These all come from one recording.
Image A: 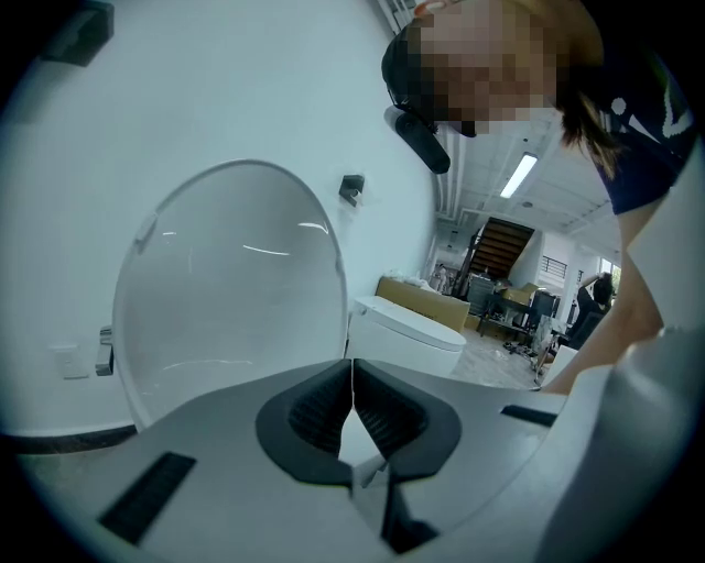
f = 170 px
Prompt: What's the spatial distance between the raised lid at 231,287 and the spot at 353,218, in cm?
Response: Straight line: 87.7 cm.

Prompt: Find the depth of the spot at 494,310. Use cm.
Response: Approximately 301.9 cm.

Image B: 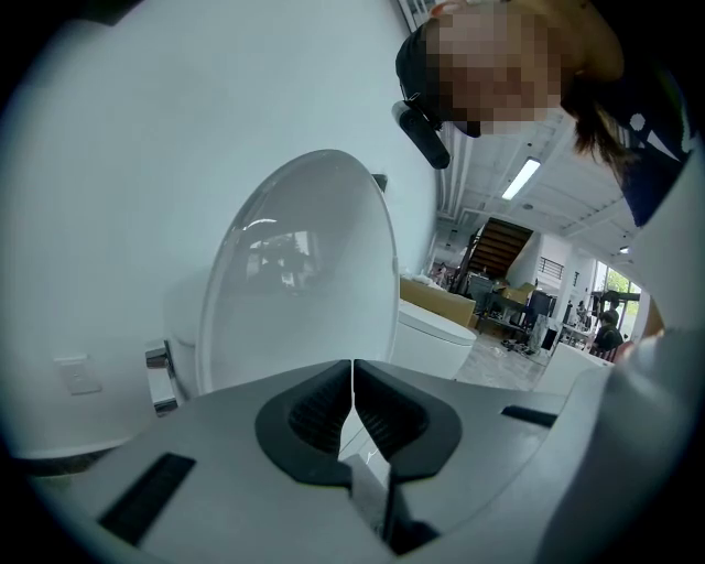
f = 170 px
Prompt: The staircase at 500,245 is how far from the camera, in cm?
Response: I'd say 381.1 cm.

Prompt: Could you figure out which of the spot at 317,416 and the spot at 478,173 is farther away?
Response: I'd go with the spot at 478,173.

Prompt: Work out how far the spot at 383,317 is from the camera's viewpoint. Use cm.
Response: Close to 34.8 cm.

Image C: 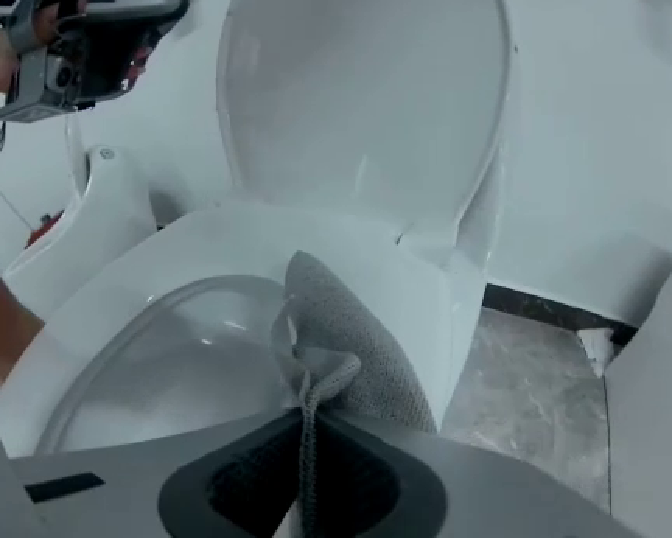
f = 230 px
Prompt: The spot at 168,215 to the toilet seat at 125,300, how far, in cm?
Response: Looks like 105.0 cm.

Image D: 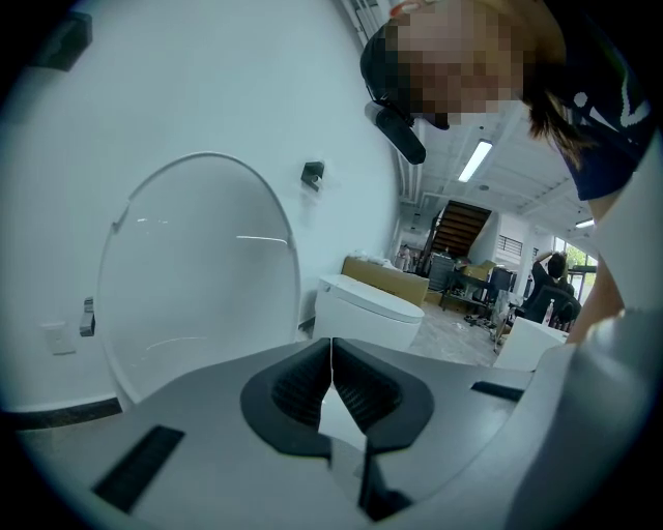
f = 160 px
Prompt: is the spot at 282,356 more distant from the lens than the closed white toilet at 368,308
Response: No

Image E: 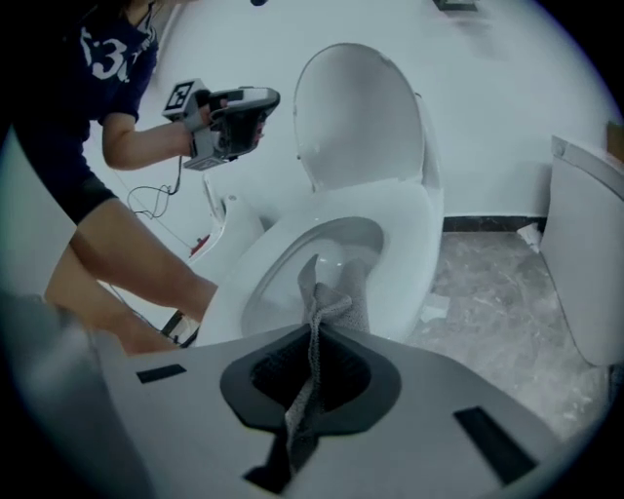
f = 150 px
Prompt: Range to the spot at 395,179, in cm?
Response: Roughly 26.5 cm.

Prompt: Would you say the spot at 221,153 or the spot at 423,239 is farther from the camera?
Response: The spot at 221,153 lies farther out.

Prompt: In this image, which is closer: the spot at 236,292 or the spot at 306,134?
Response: The spot at 236,292 sits closer.

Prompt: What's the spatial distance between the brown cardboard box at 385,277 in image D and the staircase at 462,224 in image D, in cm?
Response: Roughly 443.5 cm in a straight line.

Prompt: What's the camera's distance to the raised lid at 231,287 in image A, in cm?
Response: The camera is 19.2 cm from the raised lid at 231,287 in image A.

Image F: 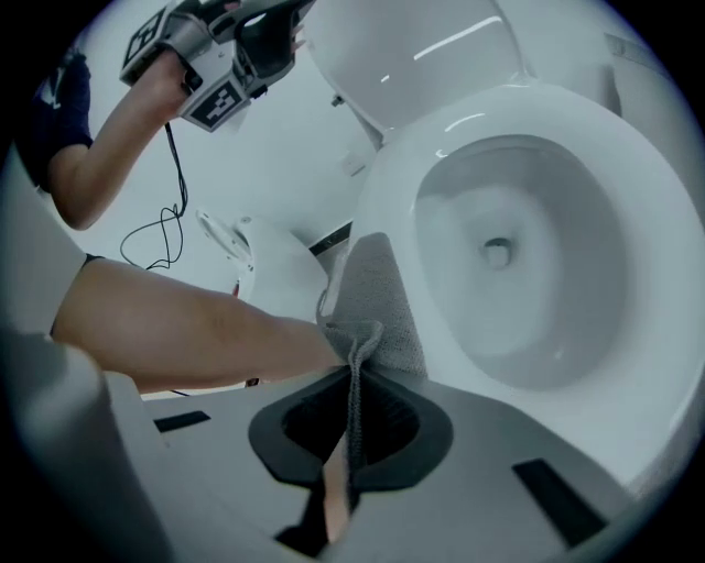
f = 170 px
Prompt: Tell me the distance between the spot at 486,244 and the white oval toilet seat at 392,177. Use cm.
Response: Estimated: 30.5 cm.

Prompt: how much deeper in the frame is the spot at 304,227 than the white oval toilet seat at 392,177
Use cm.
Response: Something like 80.2 cm.

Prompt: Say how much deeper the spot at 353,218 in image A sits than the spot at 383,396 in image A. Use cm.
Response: Estimated 89.2 cm.

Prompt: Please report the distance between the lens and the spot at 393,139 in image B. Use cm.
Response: Around 92.3 cm.

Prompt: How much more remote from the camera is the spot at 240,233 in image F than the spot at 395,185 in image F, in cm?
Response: About 45.9 cm further away.

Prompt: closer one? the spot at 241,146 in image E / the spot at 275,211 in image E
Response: The spot at 241,146 in image E is closer to the camera.

